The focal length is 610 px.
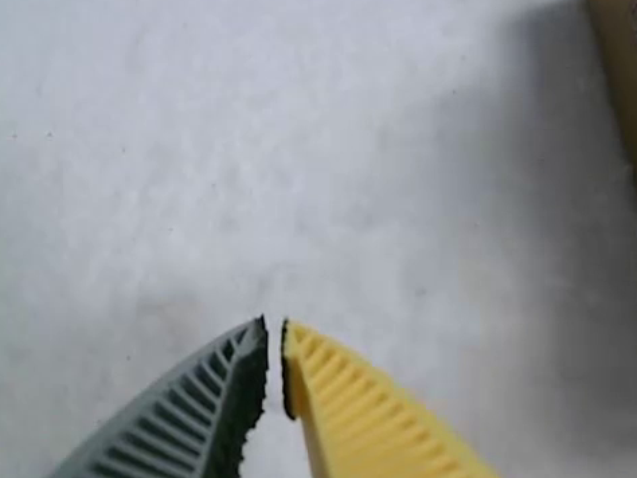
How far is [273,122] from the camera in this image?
0.226 meters

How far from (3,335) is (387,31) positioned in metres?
0.179

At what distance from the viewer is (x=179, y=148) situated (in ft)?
0.726

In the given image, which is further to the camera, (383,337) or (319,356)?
(383,337)

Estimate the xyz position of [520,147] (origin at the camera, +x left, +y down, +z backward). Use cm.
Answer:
(-7.3, -3.3, -21.9)

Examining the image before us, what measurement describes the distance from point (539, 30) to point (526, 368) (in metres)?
0.139

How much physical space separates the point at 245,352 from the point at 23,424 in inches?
3.79

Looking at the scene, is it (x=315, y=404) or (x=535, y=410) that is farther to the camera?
(x=535, y=410)

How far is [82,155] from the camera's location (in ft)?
0.720

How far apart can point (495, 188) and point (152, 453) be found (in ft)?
0.506

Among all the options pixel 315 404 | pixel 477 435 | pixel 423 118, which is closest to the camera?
pixel 315 404

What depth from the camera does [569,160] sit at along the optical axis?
21.7 cm

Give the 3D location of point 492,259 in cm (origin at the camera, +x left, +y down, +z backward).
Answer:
(-5.7, 0.7, -20.0)

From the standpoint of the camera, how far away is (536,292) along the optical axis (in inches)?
7.67

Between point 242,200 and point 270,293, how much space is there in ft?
0.118

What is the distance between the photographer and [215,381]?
112 mm

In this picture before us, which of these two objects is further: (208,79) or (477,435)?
(208,79)

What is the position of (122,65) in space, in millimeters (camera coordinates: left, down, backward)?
(78, -69, -239)

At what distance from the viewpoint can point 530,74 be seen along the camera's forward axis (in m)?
0.234

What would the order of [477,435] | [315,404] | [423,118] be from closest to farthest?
[315,404] → [477,435] → [423,118]

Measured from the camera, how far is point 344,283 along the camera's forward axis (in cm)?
19.7

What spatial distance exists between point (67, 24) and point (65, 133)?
0.185 ft

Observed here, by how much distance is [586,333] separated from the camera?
0.620 ft
